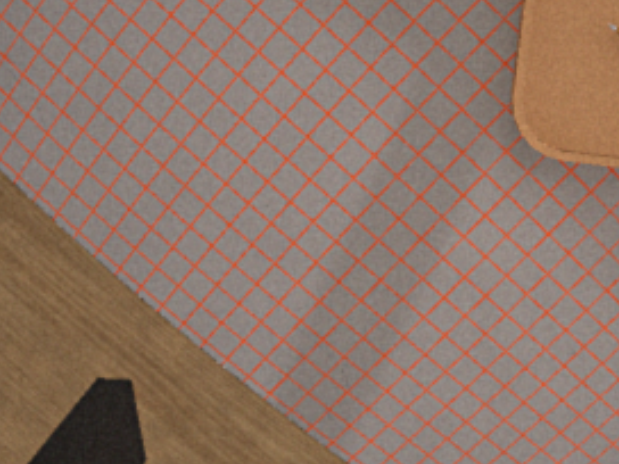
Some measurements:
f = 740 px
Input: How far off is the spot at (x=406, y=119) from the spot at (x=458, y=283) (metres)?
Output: approximately 0.100 metres
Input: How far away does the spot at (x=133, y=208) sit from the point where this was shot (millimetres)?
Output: approximately 436 millimetres
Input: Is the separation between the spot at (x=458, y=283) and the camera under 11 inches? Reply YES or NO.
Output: NO
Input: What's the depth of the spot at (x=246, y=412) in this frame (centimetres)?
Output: approximately 148.7 centimetres
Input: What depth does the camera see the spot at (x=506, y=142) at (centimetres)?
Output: approximately 39.7 centimetres
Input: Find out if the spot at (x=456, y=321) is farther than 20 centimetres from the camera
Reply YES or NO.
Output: YES
